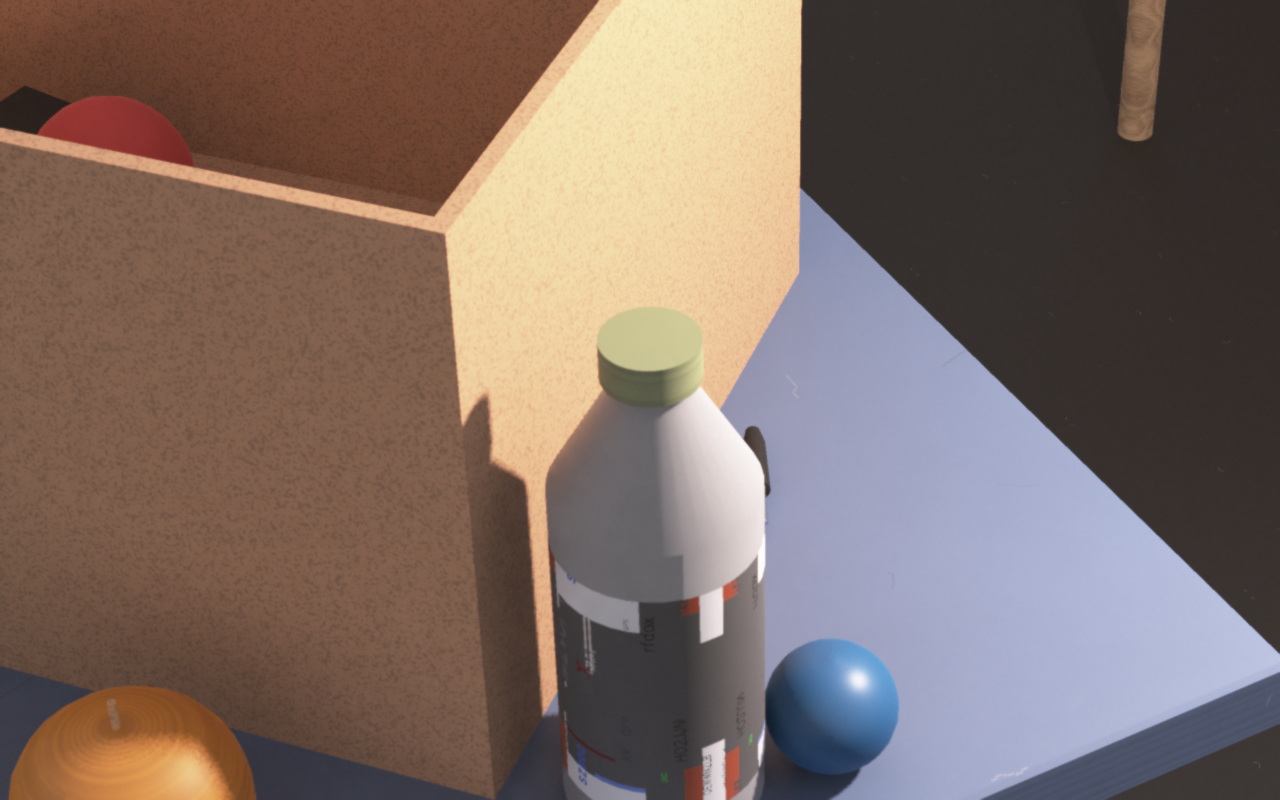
Input: Any idea how far the ball near (831, 706) is from the surface at (75, 214), in inches? Answer in a sentence.
Output: The ball near (831, 706) and the surface at (75, 214) are 10.8 inches apart.
Input: Which sits closer to the camera, the ball near (831, 706) or the surface at (1253, 130), in this frame? Answer in a sentence.
Output: The nearer to the camera, of the ball near (831, 706) and the surface at (1253, 130), is the ball near (831, 706).
Input: Which is closer to where the photo was taken from, the surface at (669, 342) or the surface at (1034, 696)? Answer in a sentence.
Output: Of the surface at (1034, 696) and the surface at (669, 342), the one nearer the lens is the surface at (669, 342).
Input: Tell me the distance between the camera and the bottle near (657, 579). [inches] Answer in a sentence.
Output: From where the picture was taken, the bottle near (657, 579) is about 31.8 inches away.
Input: Is the surface at (183, 430) at a shallower depth than the surface at (331, 174)? Yes or no?
Output: Yes
